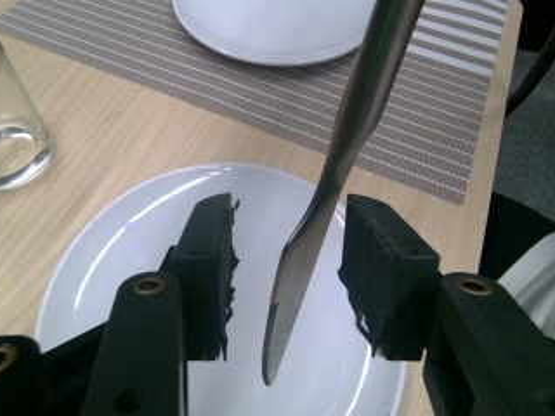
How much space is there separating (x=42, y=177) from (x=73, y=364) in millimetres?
249

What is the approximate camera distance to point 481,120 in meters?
0.33

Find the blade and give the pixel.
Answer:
[299,279]

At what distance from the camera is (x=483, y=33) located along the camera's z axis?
38.7cm

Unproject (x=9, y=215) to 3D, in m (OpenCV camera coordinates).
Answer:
(-0.187, 0.005, 0.250)

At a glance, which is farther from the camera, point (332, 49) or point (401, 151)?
point (332, 49)

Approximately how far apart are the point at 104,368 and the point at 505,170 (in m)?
1.28

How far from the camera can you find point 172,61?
33.5 cm

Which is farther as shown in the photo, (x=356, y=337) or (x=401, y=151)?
(x=401, y=151)

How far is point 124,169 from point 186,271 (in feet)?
0.74

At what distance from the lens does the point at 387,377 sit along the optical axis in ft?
0.66

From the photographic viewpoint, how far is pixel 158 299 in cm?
6.8

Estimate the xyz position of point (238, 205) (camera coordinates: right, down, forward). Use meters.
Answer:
(-0.027, -0.002, 0.256)

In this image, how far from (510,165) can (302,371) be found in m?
1.16

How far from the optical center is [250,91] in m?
0.32

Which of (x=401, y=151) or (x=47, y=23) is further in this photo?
(x=47, y=23)

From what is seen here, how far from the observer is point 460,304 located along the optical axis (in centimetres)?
6.8

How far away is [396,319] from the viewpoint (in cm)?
7.9
